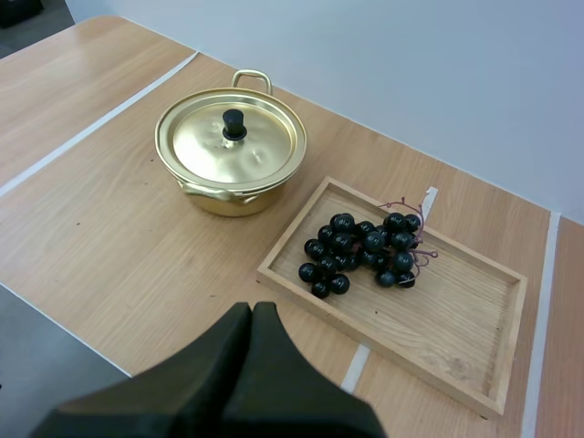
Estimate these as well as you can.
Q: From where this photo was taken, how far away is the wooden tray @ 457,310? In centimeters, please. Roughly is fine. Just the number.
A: 38
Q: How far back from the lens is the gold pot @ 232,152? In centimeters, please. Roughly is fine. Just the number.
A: 38
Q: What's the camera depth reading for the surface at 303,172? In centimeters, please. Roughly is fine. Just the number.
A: 48
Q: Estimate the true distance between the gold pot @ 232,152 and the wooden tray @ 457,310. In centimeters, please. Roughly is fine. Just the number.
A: 30
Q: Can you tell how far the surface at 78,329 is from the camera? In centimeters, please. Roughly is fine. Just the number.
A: 33
